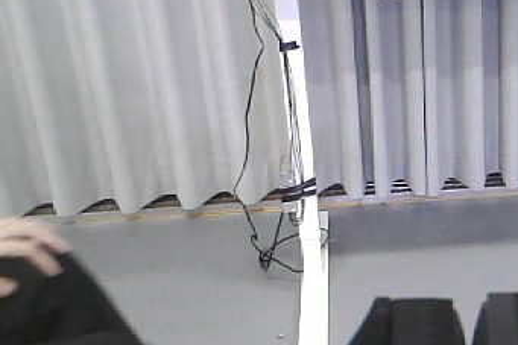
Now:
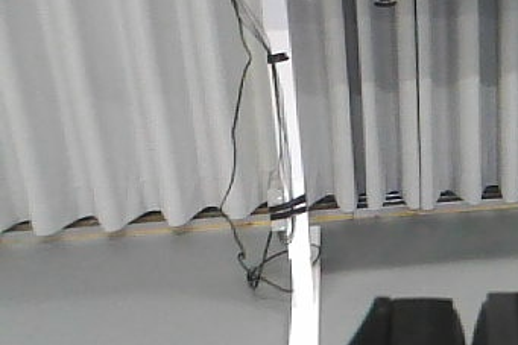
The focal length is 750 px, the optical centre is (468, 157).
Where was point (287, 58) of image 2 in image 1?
[298, 46]
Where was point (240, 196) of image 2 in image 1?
[252, 182]
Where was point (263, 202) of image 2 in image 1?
[274, 189]
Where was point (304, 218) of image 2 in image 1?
[313, 201]
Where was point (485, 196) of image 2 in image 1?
[488, 184]
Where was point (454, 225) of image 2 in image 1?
[459, 211]
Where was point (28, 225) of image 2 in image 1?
[50, 207]
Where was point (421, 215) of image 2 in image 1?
[427, 201]
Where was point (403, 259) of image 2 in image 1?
[408, 242]
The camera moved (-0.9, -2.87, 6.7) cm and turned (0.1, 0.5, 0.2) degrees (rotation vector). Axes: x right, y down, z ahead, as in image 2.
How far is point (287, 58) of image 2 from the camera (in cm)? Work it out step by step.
Same point in image 1: (298, 46)
Lens distortion: small
Without the rotation = (298, 46) rotated by (-0.1, -0.5, -0.2) degrees = (291, 48)
Shift in y = 48 - 58 = -10 px
Pixels from centre = 48 - 157 = -109 px
Depth = (focal length · move down - pixels from centre · move ahead) / shift = (750 · (-2.87) - (-109) · 6.7) / (-10) = (-2152.5 - (-730.3)) / (-10) = -1422.2 / (-10) = 142.2 cm
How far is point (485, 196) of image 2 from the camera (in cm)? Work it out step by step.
Same point in image 1: (488, 184)
Lens distortion: small
Without the rotation = (488, 184) rotated by (-0.1, -0.5, -0.2) degrees = (482, 185)
Shift in y = 185 - 196 = -11 px
Pixels from centre = 185 - 157 = 28 px
Depth = (focal length · move down - pixels from centre · move ahead) / shift = (750 · (-2.87) - 28 · 6.7) / (-11) = (-2152.5 - 187.6) / (-11) = -2340.1 / (-11) = 212.7 cm
